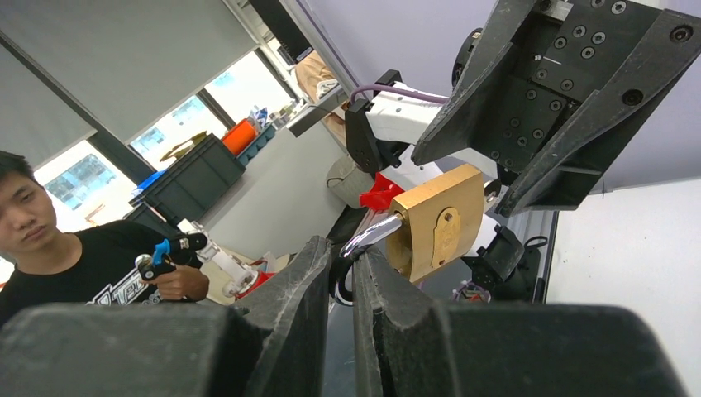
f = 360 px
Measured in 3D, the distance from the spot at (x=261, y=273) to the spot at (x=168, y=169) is 1.3 meters.
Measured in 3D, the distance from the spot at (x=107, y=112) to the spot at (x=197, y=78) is 0.7 meters.
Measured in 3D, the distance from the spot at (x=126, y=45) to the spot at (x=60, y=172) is 0.9 meters.
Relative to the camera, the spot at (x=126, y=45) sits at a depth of 2.3 meters.
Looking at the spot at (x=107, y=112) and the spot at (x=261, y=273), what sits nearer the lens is the spot at (x=261, y=273).
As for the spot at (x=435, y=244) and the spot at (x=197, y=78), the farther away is the spot at (x=197, y=78).
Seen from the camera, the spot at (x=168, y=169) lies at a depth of 2.1 meters.
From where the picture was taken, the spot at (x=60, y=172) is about 2.1 meters away.
